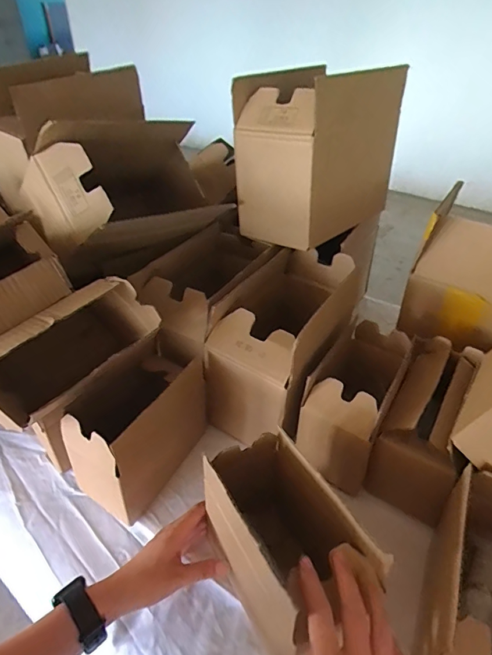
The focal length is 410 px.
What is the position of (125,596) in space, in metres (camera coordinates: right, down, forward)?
(-0.122, 0.274, 0.420)

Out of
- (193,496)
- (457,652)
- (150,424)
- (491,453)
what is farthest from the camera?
(193,496)

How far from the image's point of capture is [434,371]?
55.7 centimetres

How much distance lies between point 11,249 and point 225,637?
48.8 cm

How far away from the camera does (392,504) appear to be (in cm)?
56.9

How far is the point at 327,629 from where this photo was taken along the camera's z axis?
30.4cm

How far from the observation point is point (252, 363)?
1.729ft

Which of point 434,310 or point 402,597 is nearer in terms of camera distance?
point 402,597

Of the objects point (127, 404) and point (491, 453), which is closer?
point (491, 453)

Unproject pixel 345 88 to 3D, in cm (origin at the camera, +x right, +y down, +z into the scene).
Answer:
(13.1, -31.5, 54.4)

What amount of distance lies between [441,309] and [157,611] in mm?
560

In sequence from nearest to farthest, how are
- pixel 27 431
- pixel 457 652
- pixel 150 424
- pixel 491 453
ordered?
pixel 457 652
pixel 491 453
pixel 150 424
pixel 27 431

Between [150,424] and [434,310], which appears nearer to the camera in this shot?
[150,424]

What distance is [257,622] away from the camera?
1.237ft

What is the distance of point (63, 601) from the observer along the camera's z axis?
15.94 inches

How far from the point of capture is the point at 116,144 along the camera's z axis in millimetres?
661

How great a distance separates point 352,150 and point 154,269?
0.341 meters

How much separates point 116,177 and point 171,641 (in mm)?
683

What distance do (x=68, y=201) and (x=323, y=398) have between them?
41.9 cm

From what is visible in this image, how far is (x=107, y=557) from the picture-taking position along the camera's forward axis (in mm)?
498

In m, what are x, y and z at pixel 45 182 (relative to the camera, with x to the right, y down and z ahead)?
(-0.298, -0.215, 0.612)

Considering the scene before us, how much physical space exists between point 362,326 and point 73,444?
0.426 metres

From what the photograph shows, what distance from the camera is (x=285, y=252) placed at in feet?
2.168
